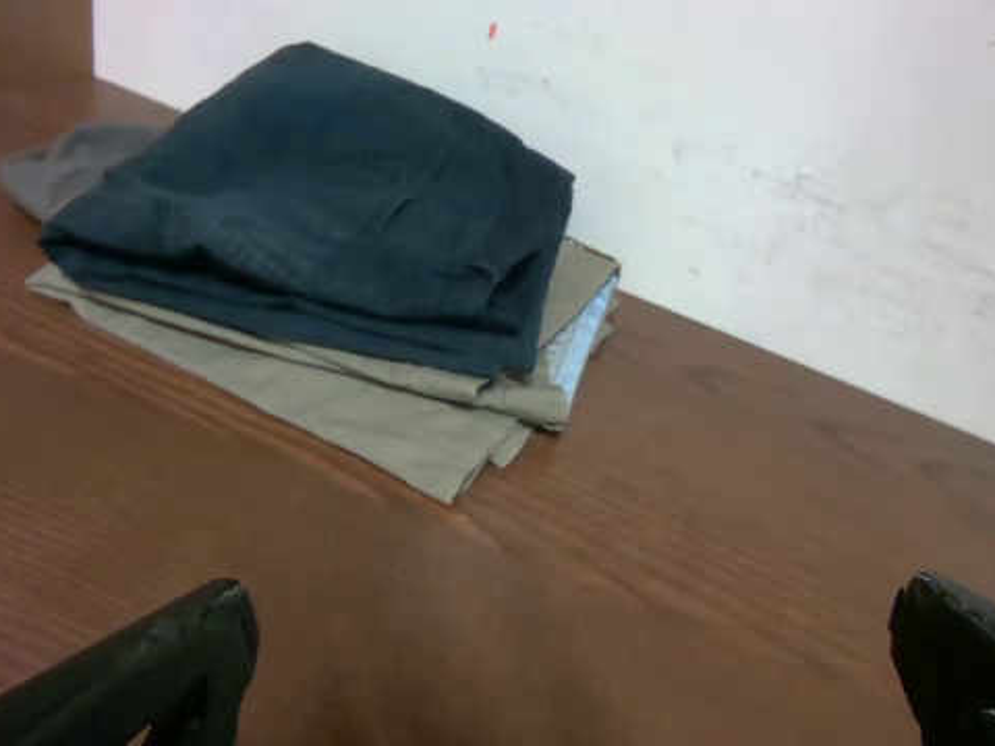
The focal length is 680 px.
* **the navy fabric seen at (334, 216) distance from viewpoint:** 410 mm.
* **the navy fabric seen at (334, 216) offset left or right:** 148 mm left.
